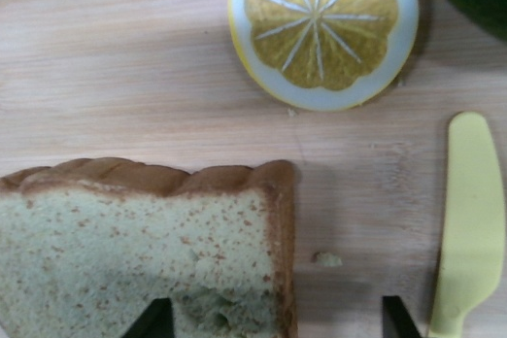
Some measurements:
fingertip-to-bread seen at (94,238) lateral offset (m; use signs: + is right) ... -0.072
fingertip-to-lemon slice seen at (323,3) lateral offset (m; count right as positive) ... 0.017
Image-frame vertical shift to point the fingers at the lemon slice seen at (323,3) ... up
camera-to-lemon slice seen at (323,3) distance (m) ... 0.113
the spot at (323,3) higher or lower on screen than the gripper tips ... higher
